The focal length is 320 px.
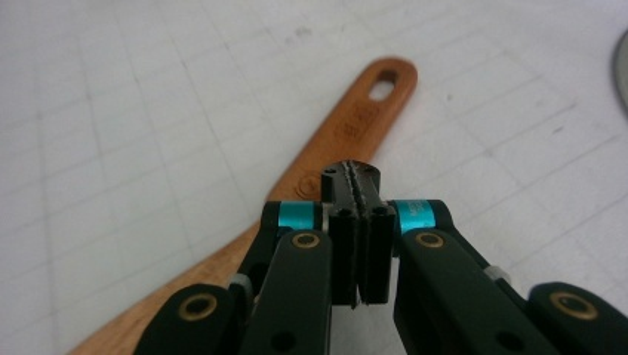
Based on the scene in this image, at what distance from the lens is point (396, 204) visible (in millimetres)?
77

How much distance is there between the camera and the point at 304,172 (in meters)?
0.11

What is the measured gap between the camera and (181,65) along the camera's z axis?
0.542ft

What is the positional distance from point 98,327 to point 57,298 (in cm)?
2.0

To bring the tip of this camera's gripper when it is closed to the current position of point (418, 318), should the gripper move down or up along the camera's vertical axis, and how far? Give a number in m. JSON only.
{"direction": "down", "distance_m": 0.021}

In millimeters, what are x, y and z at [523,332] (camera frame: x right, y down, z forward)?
(29, 21, 44)

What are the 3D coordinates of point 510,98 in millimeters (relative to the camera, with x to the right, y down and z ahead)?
(87, -35, 142)

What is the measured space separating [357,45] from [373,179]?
10.4 cm

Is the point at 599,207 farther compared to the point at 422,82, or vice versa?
the point at 422,82

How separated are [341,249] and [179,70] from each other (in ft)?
0.45

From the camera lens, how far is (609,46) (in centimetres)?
15.5

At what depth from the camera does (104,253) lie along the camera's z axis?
117 mm

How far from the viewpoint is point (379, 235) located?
0.07 m

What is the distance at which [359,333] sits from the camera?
99 mm

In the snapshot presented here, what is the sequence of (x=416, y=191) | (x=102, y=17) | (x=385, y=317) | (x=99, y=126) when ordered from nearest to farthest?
(x=385, y=317)
(x=416, y=191)
(x=99, y=126)
(x=102, y=17)

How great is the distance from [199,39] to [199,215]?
0.350 feet

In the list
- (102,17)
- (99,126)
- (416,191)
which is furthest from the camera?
(102,17)

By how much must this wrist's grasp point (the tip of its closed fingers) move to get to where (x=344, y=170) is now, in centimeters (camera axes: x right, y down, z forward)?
(0.0, -0.8, -2.2)

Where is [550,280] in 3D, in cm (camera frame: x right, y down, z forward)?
(7.6, 3.4, 10.3)

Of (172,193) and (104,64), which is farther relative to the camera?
(104,64)

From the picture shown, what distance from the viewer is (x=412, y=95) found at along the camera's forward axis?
5.74 inches

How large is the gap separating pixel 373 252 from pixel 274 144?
0.256 feet

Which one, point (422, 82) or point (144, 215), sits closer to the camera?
point (144, 215)

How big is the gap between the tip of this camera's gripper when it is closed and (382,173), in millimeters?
24

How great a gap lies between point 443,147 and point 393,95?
3.0 cm

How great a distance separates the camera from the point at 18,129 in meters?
0.15

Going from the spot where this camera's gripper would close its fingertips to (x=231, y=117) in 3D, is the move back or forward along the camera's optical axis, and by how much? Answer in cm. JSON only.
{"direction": "forward", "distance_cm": 3.3}
